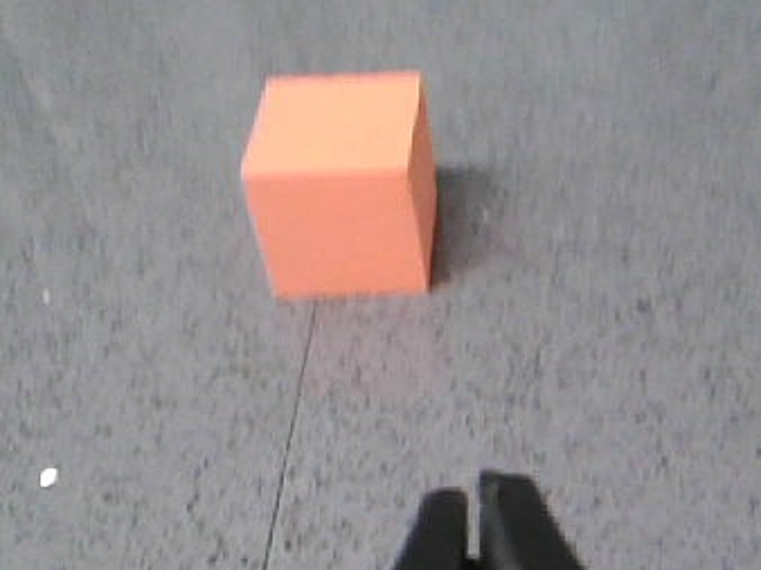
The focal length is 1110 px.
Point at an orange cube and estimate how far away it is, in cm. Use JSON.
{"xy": [341, 188], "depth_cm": 39.0}
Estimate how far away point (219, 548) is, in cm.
34.8
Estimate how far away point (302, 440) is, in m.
0.376
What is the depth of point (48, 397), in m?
0.400
